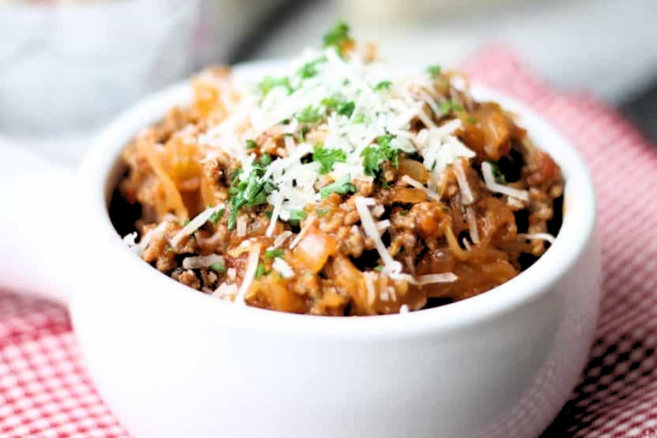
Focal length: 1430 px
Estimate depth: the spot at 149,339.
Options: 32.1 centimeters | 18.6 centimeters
32.1 centimeters
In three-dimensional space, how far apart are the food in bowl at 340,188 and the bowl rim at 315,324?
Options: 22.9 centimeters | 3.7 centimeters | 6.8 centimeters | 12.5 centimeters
3.7 centimeters
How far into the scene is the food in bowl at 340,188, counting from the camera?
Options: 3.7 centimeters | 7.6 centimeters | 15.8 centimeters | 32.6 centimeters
32.6 centimeters
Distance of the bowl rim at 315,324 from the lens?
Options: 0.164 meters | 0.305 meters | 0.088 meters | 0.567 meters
0.305 meters
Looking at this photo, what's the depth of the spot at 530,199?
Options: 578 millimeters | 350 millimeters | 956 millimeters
350 millimeters
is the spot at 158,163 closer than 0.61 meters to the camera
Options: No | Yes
Yes
